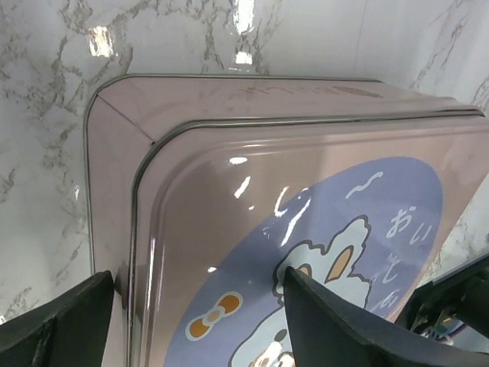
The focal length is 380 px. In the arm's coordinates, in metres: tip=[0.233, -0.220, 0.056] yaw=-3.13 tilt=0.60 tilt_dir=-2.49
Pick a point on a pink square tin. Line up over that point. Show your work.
Pink square tin: pixel (228, 182)
Going straight down, the gripper lands at: (196, 278)
Error right in the picture ≈ -0.001 m
Error up in the picture ≈ 0.050 m
Picture right, in the arm's axes = (cos(yaw), sin(yaw)) = (cos(-3.13), sin(-3.13)) = (-1.000, -0.012)
Picture up, in the arm's axes = (-sin(yaw), cos(yaw)) = (0.012, -1.000)
Move = error right × picture right + error up × picture up = -0.001 × (-1.000, -0.012) + 0.050 × (0.012, -1.000) = (0.002, -0.050) m
New position = tip + move = (0.233, -0.220) + (0.002, -0.050) = (0.235, -0.270) m
Length of the move = √(0.002² + (-0.050)²) = 0.050 m
Lined up to begin with (within 0.02 m)? 0.050 ≥ 0.02, so no
